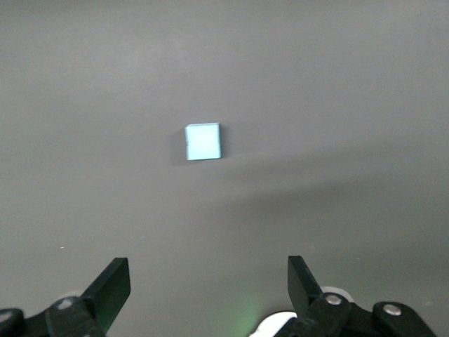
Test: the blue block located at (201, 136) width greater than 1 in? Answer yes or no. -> yes
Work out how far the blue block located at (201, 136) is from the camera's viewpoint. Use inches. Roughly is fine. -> 20 in
